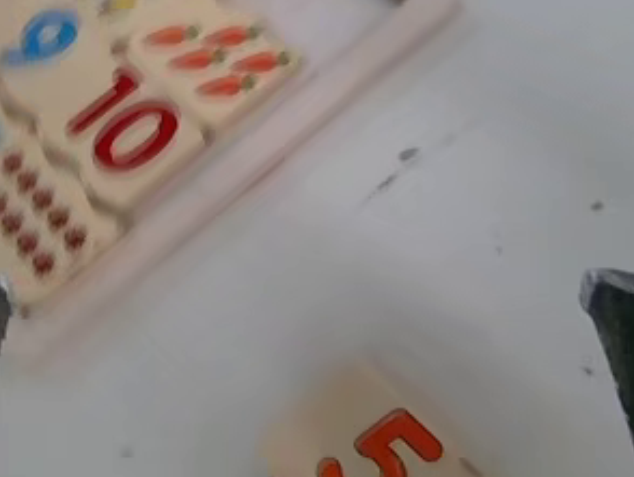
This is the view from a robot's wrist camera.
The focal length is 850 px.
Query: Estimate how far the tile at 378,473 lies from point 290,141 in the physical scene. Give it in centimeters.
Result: 7.4 cm
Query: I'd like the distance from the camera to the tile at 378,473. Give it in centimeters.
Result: 15.2 cm
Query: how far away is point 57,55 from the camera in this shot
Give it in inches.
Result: 7.9 in
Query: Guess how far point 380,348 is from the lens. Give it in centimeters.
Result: 16.6 cm
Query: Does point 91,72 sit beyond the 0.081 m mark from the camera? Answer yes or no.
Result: yes
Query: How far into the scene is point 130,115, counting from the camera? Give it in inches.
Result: 7.5 in
